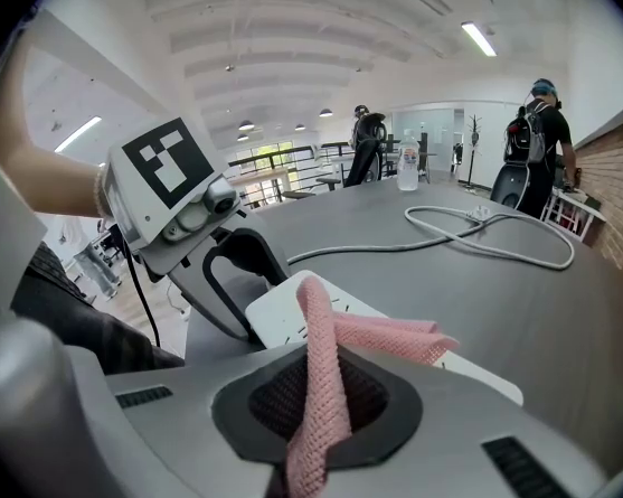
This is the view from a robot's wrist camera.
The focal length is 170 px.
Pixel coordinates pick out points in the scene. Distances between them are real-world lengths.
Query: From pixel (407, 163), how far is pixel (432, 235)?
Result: Approx. 34.6 cm.
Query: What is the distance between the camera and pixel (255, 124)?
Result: Approx. 416.4 cm.
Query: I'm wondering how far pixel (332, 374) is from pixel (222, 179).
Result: Approx. 16.3 cm.
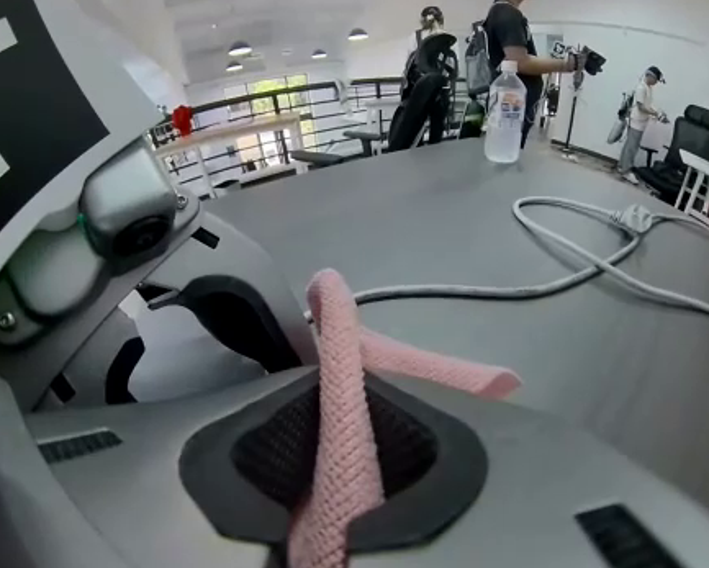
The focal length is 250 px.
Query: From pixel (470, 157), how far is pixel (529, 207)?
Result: Approx. 24.3 cm.
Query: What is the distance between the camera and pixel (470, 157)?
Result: Approx. 46.3 cm.
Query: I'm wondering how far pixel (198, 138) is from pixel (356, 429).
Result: Approx. 203.8 cm.
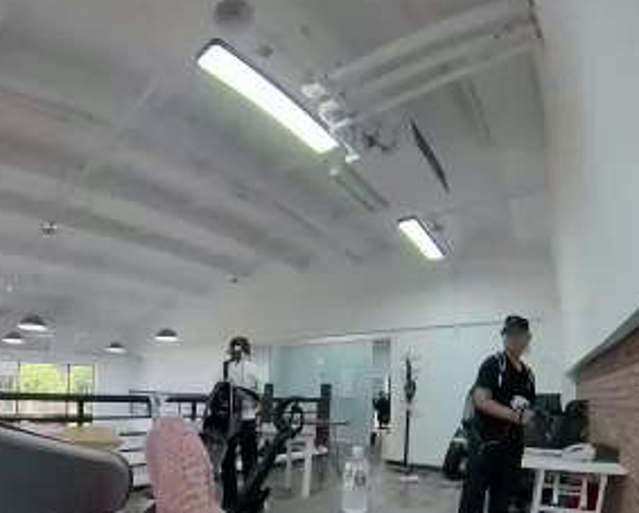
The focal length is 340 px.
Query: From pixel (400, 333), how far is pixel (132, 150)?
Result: Approx. 470.5 cm.
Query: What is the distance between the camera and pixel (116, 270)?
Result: Approx. 472.7 cm.
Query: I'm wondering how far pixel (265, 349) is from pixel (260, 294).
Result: Approx. 94.1 cm.
